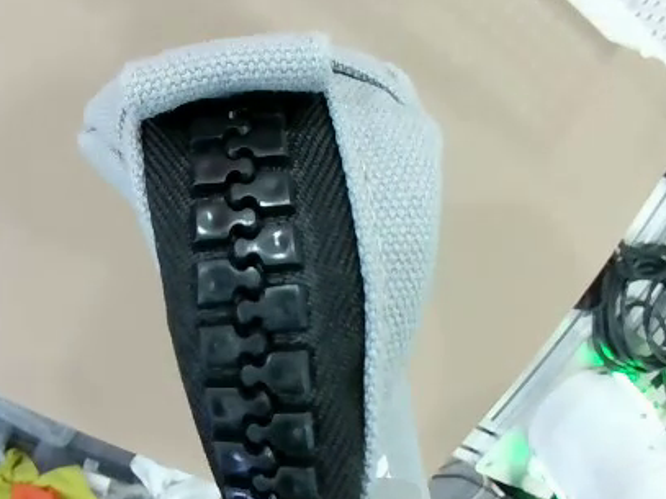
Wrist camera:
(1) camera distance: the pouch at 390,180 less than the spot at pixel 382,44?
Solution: yes
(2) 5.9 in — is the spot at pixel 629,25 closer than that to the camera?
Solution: no
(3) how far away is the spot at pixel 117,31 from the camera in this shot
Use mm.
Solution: roughly 303 mm
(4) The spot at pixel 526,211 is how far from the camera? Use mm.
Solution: roughly 393 mm
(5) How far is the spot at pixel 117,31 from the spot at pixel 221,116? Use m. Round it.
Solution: roughly 0.28 m
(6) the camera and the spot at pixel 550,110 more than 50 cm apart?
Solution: no
